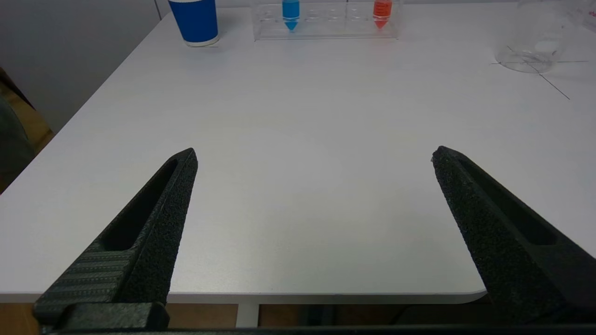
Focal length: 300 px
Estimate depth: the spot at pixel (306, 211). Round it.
10 inches.
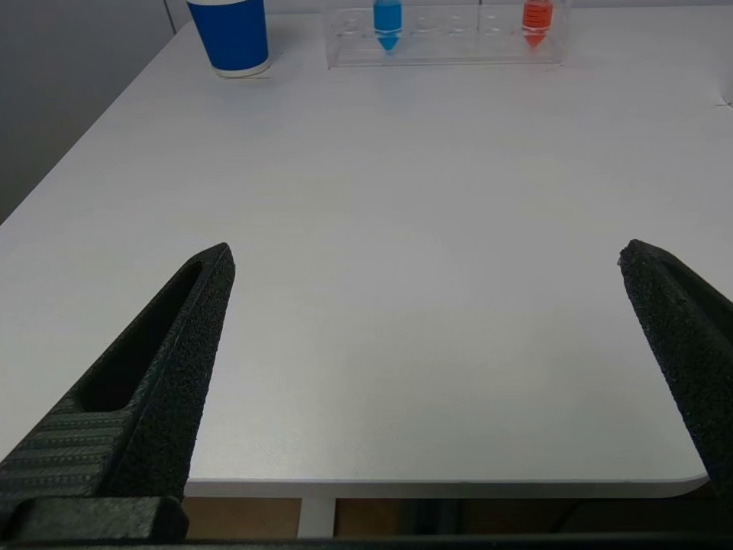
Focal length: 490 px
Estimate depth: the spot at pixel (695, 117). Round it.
16 inches.
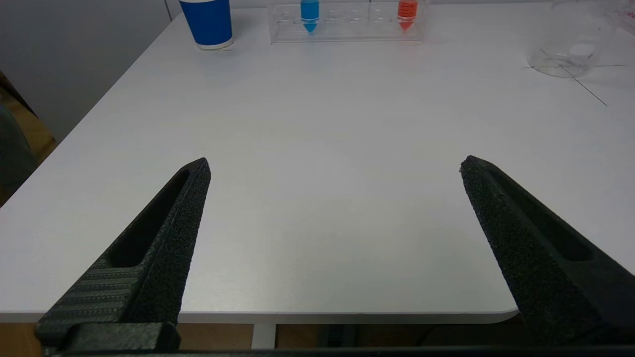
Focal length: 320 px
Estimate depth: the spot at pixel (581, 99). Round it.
15 inches.
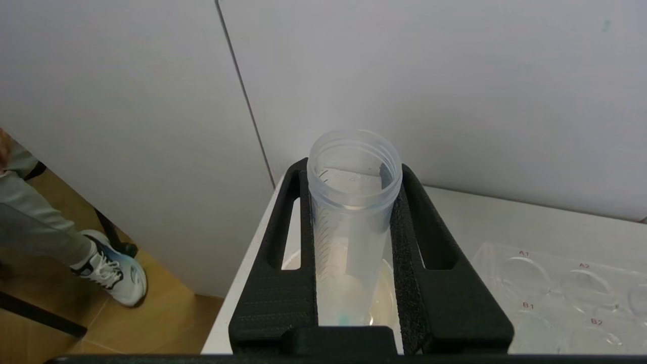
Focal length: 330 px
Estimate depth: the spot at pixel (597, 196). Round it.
12 inches.
